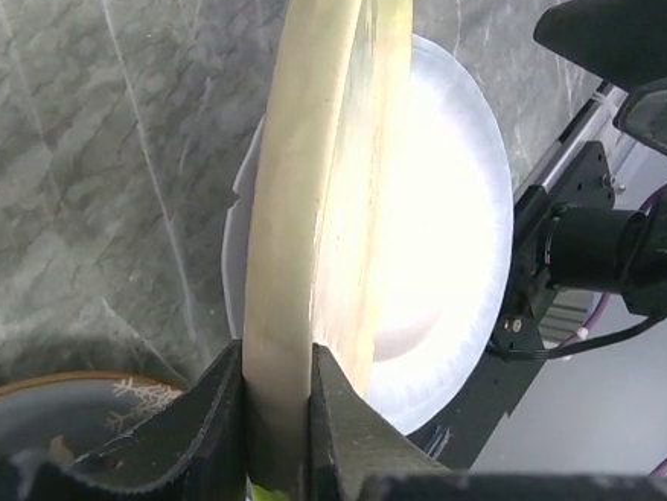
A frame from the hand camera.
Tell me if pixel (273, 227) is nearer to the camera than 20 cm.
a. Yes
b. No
a.
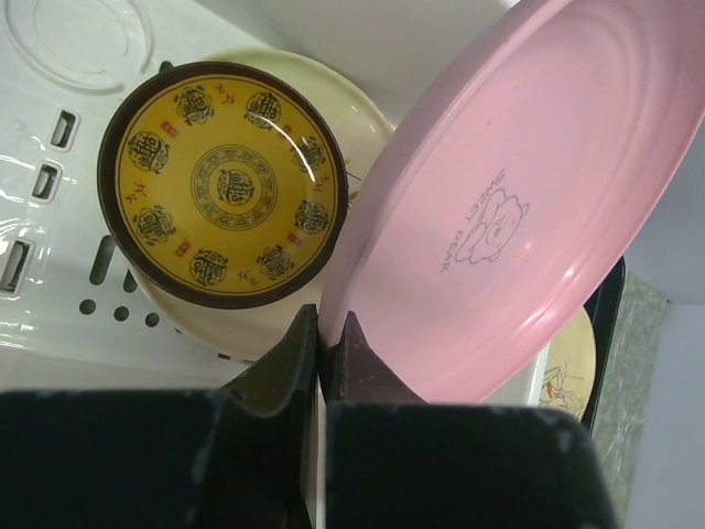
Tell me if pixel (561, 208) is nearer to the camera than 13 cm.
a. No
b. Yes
a.
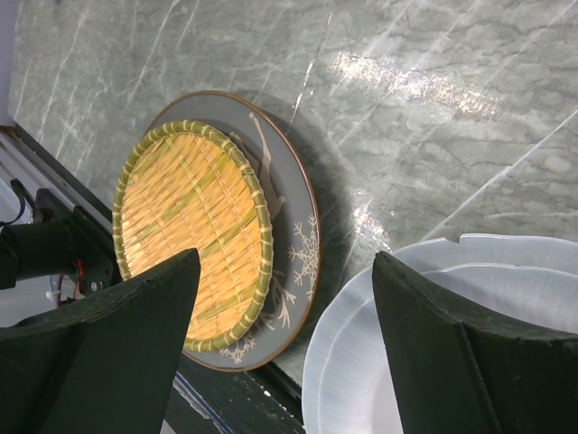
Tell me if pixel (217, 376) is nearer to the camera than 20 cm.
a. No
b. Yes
a.
